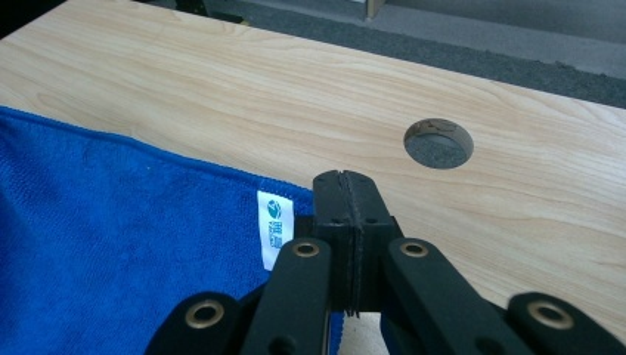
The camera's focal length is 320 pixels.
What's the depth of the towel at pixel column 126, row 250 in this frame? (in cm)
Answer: 19.9
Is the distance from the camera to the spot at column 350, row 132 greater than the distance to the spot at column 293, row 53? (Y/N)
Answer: N
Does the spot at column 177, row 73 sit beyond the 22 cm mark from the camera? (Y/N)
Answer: Y
